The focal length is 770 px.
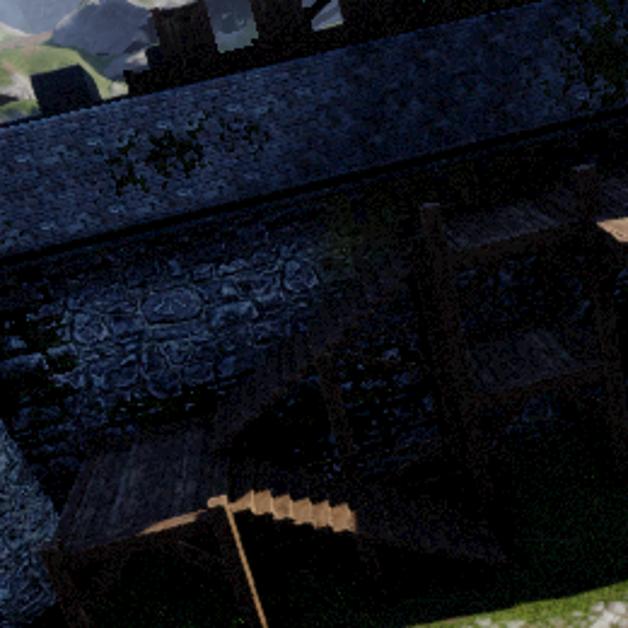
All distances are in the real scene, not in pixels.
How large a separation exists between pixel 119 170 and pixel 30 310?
4.02 m

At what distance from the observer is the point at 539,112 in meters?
16.7

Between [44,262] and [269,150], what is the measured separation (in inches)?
216

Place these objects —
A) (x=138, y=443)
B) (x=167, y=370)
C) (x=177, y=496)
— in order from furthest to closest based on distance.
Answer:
1. (x=167, y=370)
2. (x=138, y=443)
3. (x=177, y=496)

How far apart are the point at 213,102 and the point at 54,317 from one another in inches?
244

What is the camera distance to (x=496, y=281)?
18485mm

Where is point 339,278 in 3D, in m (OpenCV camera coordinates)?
(0.62, -0.88, 18.19)

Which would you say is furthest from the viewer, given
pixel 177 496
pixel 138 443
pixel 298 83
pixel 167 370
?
pixel 167 370

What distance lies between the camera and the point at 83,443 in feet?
62.7

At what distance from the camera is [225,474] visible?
589 inches

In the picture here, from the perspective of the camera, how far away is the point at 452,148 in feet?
55.1

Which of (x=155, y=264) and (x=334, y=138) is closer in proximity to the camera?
(x=334, y=138)

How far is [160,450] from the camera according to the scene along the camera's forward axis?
16.6 m

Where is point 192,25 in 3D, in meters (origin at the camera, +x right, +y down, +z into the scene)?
(-2.63, -6.30, 16.55)

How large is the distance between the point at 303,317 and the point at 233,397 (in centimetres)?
271

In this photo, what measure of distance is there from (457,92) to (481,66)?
29.7 inches

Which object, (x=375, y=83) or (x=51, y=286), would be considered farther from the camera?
(x=51, y=286)

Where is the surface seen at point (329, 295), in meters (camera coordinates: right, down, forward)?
(0.39, -0.49, 18.31)

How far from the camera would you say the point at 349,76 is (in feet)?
53.0

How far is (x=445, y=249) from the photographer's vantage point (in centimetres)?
1438

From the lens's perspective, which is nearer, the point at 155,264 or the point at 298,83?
the point at 298,83

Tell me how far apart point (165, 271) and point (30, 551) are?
6746 mm

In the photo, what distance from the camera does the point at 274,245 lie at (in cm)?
1760
